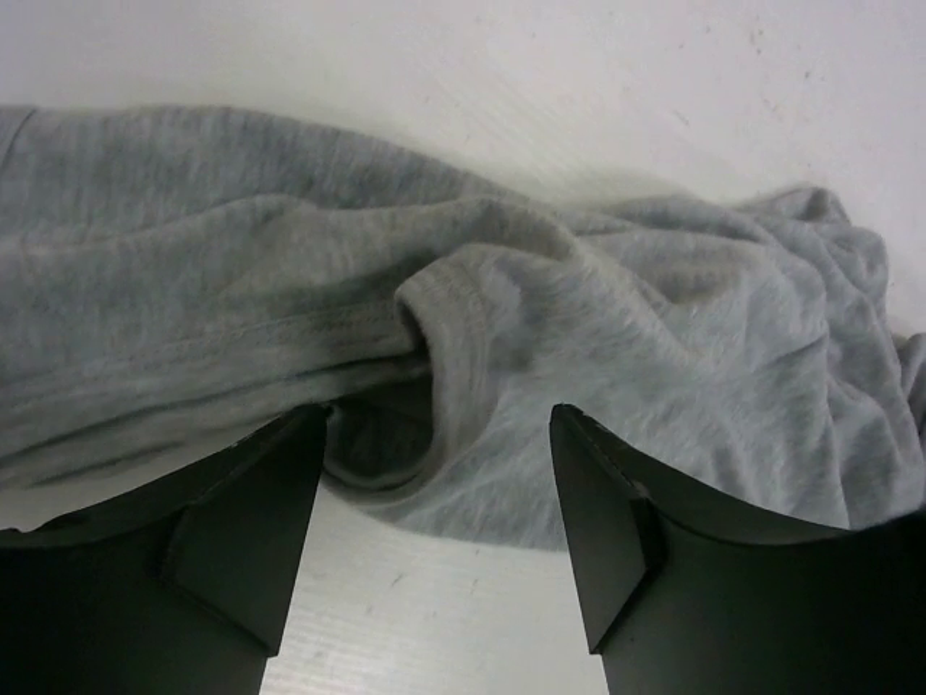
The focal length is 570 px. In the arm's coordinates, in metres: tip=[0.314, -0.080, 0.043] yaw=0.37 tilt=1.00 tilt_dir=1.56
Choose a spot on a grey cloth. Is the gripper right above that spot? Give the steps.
Grey cloth: at (217, 268)
Where the gripper would land: (400, 412)
Error right in the picture ≈ -0.052 m
Error up in the picture ≈ 0.038 m
Picture right, in the arm's axes = (cos(yaw), sin(yaw)) = (cos(0.37), sin(0.37)) = (0.932, 0.362)
Picture up, in the arm's axes = (-sin(yaw), cos(yaw)) = (-0.362, 0.932)
Move = error right · picture right + error up · picture up = -0.052 · (0.932, 0.362) + 0.038 · (-0.362, 0.932) = (-0.062, 0.017) m
Target = tip + move = (0.314, -0.080) + (-0.062, 0.017) = (0.252, -0.063) m
Length of the move = √((-0.062)² + 0.017²) = 0.064 m
Lined up (within 0.02 m)? 0.064 ≥ 0.02, so no
